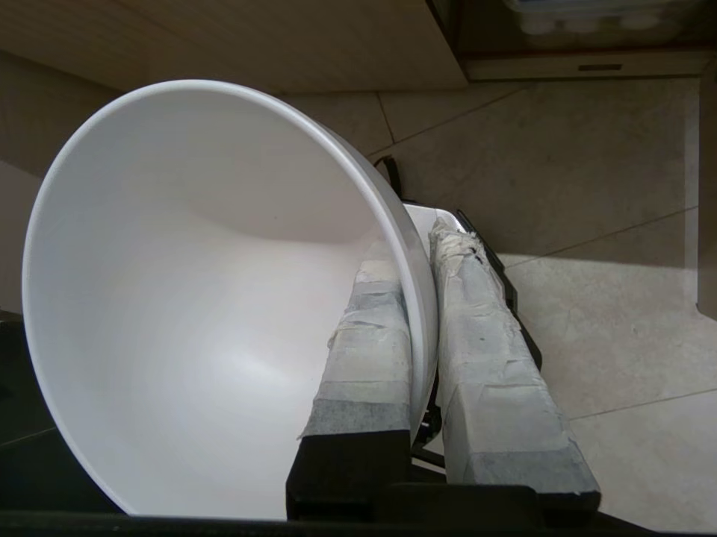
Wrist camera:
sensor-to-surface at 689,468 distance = 88 cm
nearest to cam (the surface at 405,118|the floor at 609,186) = The floor at 609,186
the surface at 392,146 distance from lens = 107 cm
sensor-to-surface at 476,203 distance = 101 cm
